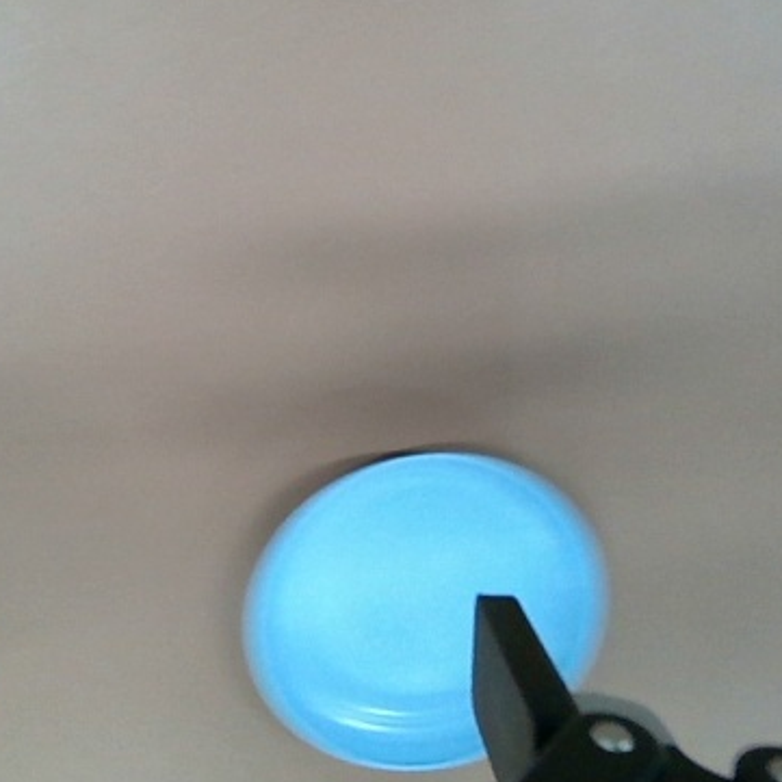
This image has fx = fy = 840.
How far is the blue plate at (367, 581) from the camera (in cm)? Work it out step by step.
Actual size ≈ 20.5 cm
Edge pixels: (280, 716), (563, 499)
Size in pixels = √((563 − 280)² + (716 − 499)²) = 357 px
Distance from the camera = focal length × actual size ÷ size in pixels = 840 × 20.5 ÷ 357 = 48.2 cm
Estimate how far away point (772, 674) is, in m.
0.520
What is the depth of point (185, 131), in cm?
42.7
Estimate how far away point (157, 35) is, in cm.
41.7
